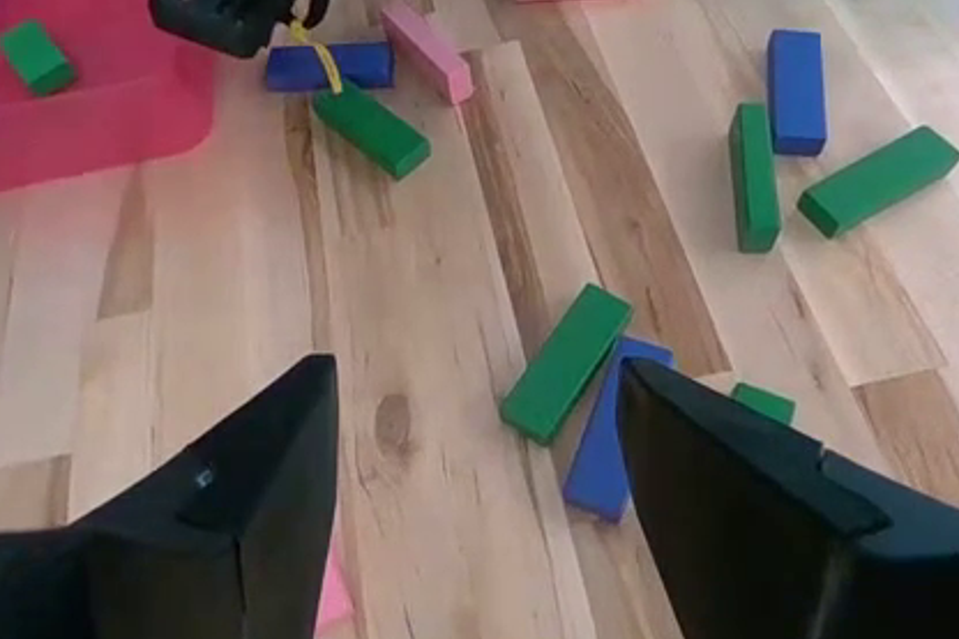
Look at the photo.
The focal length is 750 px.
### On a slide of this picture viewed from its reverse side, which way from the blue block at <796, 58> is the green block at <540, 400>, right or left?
right

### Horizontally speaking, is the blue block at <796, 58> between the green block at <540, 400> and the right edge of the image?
yes

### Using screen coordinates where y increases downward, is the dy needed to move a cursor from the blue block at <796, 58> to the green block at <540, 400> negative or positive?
positive

